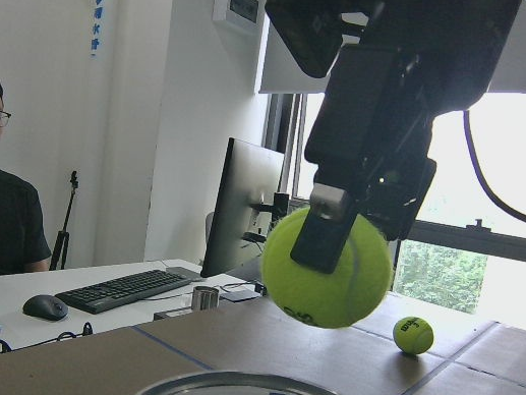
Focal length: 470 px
width of the ball at 412,331?
=> 6.5 cm
Give me the depth of the ball at 412,331.
=> 81.8 cm
